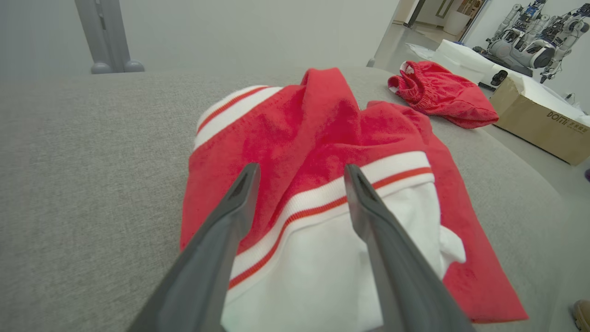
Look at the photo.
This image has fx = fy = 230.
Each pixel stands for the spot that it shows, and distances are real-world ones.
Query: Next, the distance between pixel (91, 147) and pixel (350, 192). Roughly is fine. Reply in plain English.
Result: About 20 centimetres apart.
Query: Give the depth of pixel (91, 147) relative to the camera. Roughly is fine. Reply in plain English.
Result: Roughly 17 centimetres from the viewpoint.
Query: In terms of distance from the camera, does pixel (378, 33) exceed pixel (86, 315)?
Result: yes
